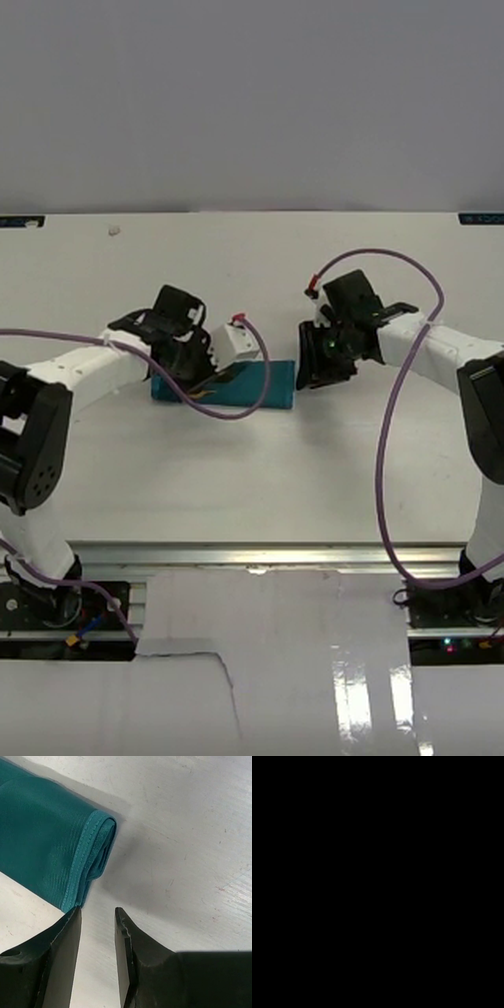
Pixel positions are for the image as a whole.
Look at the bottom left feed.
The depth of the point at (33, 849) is thirteen centimetres.
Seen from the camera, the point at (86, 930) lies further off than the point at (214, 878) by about five centimetres.
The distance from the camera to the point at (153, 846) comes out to fifteen centimetres.
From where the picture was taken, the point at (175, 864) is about fifteen centimetres away.
